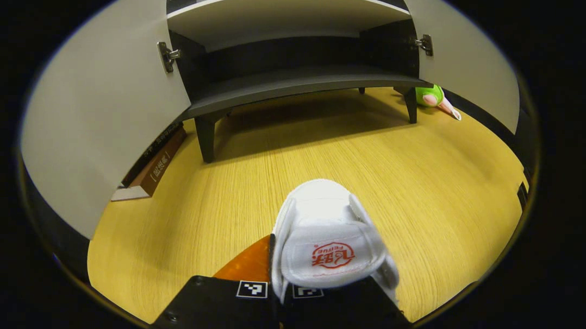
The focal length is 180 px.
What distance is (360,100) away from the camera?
437 mm

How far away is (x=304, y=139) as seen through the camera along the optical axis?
318mm

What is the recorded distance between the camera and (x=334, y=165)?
9.92 inches

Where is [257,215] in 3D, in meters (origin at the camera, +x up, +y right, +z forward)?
(-0.072, -0.043, 0.203)

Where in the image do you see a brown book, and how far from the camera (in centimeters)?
(153, 165), 27.1 centimeters

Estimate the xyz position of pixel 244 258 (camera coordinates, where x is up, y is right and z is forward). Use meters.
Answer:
(-0.071, -0.031, 0.096)

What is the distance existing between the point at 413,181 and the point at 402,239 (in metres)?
0.099

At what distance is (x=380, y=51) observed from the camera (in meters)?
0.314

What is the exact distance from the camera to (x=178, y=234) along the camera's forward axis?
184 millimetres

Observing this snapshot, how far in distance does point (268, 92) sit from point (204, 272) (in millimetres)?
274

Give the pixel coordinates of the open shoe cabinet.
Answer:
(286,13)

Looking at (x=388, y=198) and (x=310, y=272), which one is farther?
(x=388, y=198)

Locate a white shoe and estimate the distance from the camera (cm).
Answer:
(327, 239), 10.4 cm

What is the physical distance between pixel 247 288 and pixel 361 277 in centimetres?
6.0

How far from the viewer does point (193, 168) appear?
0.302 metres

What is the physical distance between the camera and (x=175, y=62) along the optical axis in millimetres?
169

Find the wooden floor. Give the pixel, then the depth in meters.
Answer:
(243, 182), 0.255 meters

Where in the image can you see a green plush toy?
(430, 96)

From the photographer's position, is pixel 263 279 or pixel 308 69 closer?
pixel 263 279

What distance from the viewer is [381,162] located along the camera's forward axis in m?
0.241

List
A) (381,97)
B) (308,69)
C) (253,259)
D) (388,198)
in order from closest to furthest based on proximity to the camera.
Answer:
(253,259)
(388,198)
(308,69)
(381,97)

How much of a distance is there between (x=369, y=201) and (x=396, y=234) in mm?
57
